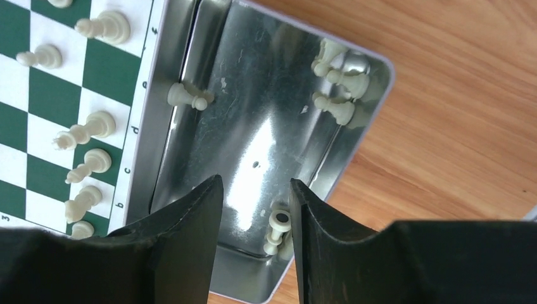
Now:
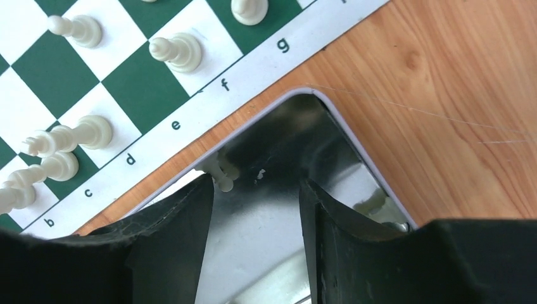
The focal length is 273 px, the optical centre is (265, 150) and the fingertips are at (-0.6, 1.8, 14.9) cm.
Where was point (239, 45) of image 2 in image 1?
out of view
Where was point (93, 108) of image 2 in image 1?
[90, 107]
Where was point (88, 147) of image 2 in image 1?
[101, 137]
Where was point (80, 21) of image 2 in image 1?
[41, 51]
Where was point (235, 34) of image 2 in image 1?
out of view
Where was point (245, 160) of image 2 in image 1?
[206, 79]
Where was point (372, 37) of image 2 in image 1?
out of view
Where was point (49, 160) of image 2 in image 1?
[88, 159]
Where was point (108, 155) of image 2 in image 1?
[120, 136]
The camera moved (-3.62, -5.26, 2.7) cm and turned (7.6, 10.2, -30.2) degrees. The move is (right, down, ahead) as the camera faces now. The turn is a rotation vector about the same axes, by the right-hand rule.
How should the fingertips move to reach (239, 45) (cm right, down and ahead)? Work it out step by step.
Same point in image 1: out of view, so can't triangulate
Depth ≈ 14.1 cm
Right of the camera = (x - centre x) × depth / focal length = (239 - 265) × 14.1 / 273 = -1.3 cm
Down from the camera = (y - centre y) × depth / focal length = (45 - 150) × 14.1 / 273 = -5.4 cm
From the fingertips = (right, down, depth) - fingertips = (-1.3, -5.4, 14.1) - (-0.6, 1.8, 14.9) = (-0.7, -7.2, -0.8) cm
Between the fingers? no
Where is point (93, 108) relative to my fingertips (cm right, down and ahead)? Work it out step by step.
Same point in image 1: (90, 107)
Lens distortion: small
Corrected for the turn = (90, 107) rotated by (-7.6, -10.2, 30.2) degrees = (65, 36)
Shift in y = 36 - 108 = -72 px
Pixels from centre = 36 - 150 = -114 px
Depth = (focal length × move down - pixels from centre × move ahead) / shift = (273 × (-5.26) - (-114) × 2.7) / (-72) = (-1435.98 - (-307.8)) / (-72) = -1128.18 / (-72) = 15.7 cm
Right of the camera = (x - centre x) × depth / focal length = (93 - 265) × 15.7 / 273 = -9.9 cm
Down from the camera = (y - centre y) × depth / focal length = (108 - 150) × 15.7 / 273 = -2.4 cm
From the fingertips = (right, down, depth) - fingertips = (-9.9, -2.4, 15.7) - (-0.6, 1.8, 14.9) = (-9.3, -4.2, 0.8) cm
Between the fingers? no
